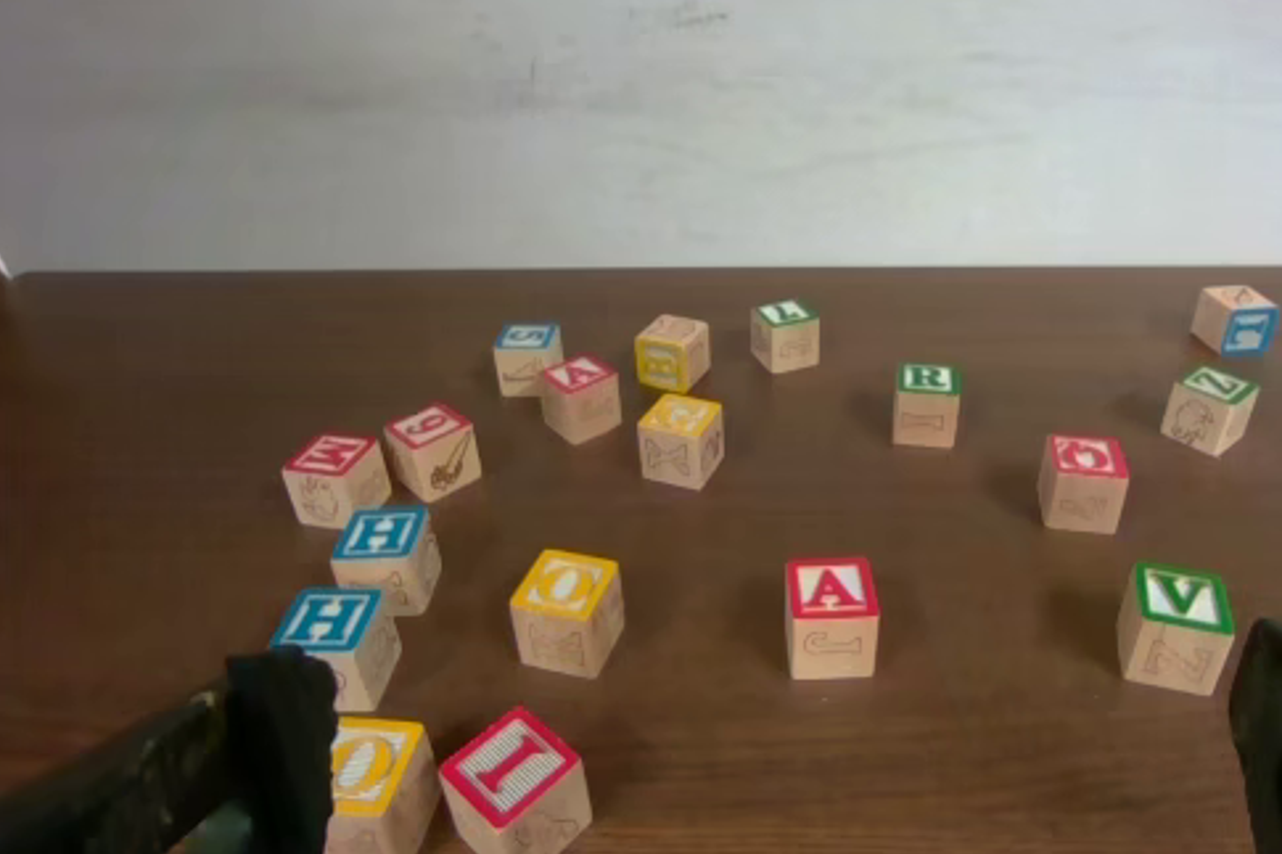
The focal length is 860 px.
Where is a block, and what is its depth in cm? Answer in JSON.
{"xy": [828, 582], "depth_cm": 30.5}
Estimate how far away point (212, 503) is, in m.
0.396
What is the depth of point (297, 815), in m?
0.085
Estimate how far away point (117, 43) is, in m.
0.543
